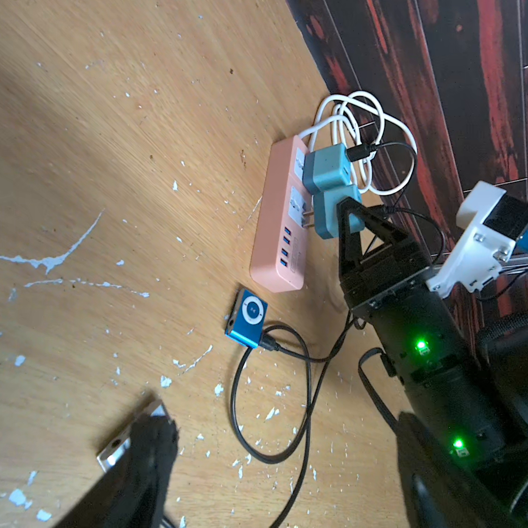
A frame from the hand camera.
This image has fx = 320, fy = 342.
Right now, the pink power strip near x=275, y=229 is twenty-two centimetres from the gripper tips.
